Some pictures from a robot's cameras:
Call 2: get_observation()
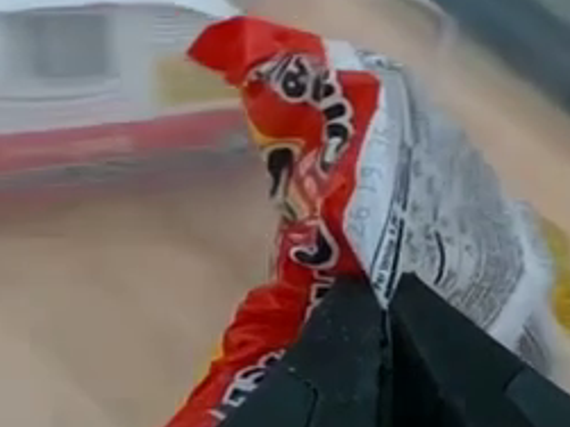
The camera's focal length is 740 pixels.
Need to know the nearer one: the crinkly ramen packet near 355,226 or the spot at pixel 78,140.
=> The crinkly ramen packet near 355,226.
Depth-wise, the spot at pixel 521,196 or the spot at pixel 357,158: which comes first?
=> The spot at pixel 357,158.
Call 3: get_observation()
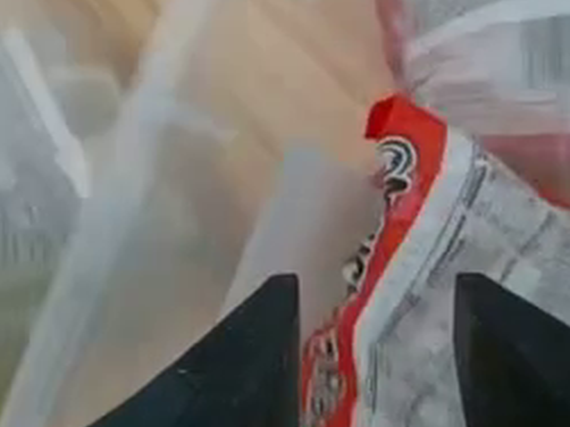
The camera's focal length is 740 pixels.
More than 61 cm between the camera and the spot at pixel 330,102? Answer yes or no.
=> No.
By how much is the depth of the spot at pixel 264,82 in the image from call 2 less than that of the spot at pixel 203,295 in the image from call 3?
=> 17.9 cm.
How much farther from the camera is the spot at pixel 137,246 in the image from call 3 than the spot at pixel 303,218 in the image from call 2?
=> 17.2 cm.
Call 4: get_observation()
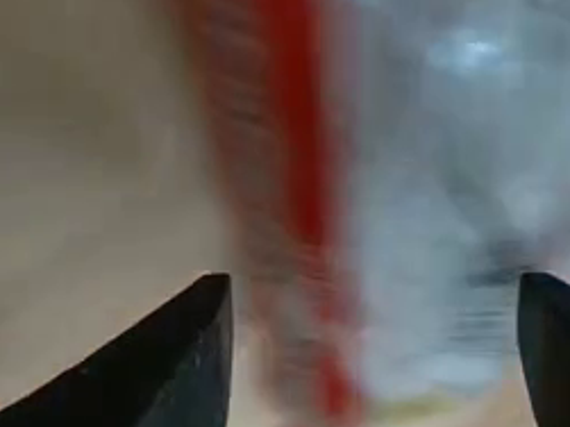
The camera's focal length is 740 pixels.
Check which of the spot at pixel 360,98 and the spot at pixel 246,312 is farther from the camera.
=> The spot at pixel 246,312.
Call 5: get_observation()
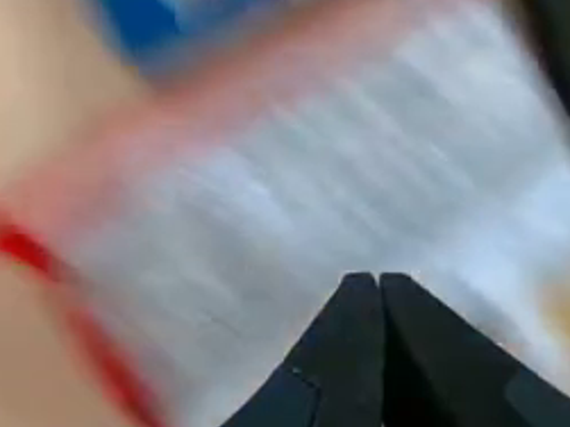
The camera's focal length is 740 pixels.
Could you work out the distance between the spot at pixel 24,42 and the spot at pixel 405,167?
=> About 10.1 cm.
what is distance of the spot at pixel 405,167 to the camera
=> About 17.6 cm.
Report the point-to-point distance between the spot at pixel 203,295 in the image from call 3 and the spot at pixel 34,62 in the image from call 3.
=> About 11.7 cm.
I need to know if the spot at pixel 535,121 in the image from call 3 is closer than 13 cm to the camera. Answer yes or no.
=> No.
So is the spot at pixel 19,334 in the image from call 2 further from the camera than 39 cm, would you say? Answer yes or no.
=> No.
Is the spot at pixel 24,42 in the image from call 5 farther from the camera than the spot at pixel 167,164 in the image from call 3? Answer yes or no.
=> No.
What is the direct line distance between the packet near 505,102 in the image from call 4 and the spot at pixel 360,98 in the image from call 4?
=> About 2.6 cm.
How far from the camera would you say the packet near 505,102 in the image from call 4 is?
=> About 11.1 cm.
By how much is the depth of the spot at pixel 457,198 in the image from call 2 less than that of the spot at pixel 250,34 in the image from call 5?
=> 4.6 cm.
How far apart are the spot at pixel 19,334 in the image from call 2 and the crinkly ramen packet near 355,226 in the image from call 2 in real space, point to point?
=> About 14.8 cm.
